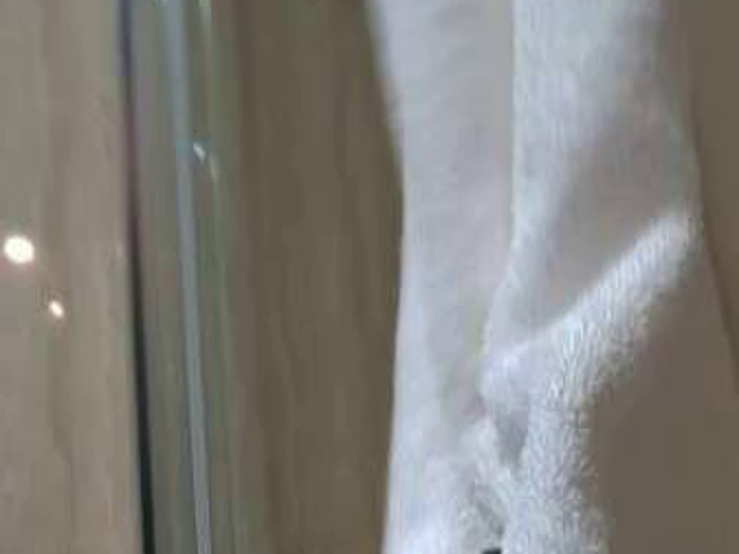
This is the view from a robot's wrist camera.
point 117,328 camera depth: 1008 mm
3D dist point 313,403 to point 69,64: 463 mm
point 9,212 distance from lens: 998 mm
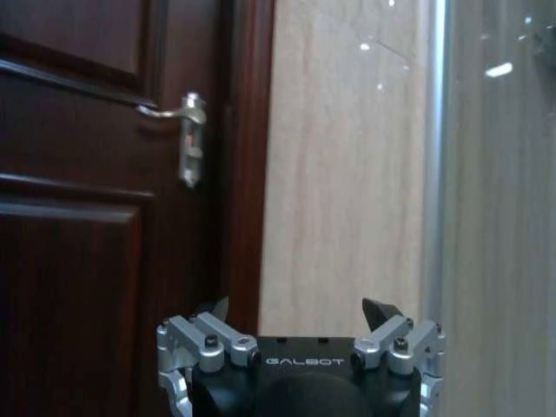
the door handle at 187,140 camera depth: 583 mm
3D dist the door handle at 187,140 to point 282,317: 338 mm
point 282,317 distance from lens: 584 mm
